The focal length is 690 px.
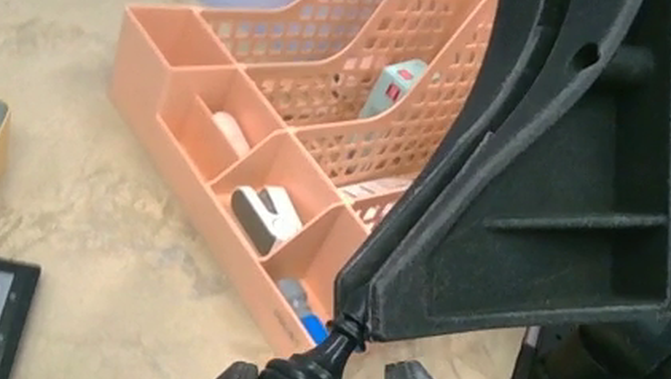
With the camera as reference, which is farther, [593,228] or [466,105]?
[466,105]

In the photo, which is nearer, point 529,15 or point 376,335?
point 376,335

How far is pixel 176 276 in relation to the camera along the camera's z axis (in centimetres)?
50.7

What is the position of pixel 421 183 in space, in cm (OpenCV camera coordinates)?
(2.1, -0.1, 16.6)

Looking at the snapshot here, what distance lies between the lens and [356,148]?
61.5 centimetres

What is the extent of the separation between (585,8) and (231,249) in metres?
0.38

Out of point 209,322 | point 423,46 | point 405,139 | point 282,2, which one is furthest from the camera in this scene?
point 282,2

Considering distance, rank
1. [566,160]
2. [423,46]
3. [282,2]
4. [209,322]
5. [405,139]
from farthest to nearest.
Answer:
[282,2], [423,46], [405,139], [209,322], [566,160]

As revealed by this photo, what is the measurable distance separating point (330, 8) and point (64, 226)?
35.0cm

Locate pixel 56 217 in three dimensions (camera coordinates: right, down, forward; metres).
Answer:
(-0.201, 0.021, 0.504)

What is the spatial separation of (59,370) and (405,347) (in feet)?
0.85

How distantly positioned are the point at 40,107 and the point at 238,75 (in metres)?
0.17

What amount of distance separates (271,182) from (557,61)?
40.1cm

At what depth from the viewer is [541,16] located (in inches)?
7.20

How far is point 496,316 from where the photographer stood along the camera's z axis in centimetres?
15.2

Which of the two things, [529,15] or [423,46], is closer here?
[529,15]

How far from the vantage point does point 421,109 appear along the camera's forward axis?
633mm

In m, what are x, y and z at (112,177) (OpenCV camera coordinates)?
(-0.176, -0.008, 0.556)

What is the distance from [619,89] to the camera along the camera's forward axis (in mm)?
171

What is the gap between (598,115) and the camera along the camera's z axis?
171 millimetres

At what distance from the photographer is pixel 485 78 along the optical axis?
187 mm

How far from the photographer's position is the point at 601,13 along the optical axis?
0.16 meters

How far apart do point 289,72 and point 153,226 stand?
0.19 metres
